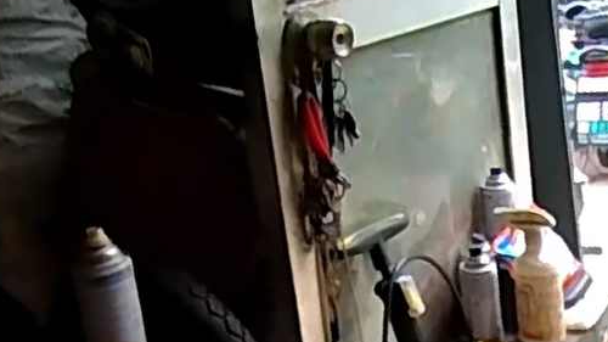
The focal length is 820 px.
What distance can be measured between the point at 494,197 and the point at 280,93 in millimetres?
620

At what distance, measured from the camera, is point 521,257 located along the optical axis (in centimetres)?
132.4

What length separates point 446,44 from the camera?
134.6 centimetres

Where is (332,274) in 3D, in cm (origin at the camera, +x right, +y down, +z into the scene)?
(3.7, 13.6, 108.4)

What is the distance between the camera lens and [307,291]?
3.466 ft

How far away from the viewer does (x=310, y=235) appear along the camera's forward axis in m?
1.050

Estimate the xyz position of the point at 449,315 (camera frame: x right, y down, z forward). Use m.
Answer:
(0.241, 0.241, 1.379)

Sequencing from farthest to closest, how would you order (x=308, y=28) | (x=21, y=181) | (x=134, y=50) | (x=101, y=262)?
(x=21, y=181) > (x=134, y=50) > (x=308, y=28) > (x=101, y=262)

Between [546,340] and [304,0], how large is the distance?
67.0 centimetres

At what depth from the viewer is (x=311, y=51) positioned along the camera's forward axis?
38.91 inches

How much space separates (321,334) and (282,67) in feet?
1.156

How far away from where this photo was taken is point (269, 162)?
3.277ft

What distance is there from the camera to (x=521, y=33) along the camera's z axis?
166.4cm

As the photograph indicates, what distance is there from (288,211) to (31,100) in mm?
537

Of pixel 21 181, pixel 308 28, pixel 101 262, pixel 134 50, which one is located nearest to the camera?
pixel 101 262

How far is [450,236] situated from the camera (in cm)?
143.2

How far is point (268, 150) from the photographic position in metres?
0.996

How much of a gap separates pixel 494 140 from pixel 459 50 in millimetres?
225

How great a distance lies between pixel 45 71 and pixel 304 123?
564mm

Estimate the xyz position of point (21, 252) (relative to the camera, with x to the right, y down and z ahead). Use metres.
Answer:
(-0.450, 0.130, 1.288)

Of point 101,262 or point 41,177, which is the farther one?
point 41,177

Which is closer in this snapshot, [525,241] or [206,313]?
[206,313]

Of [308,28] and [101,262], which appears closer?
[101,262]
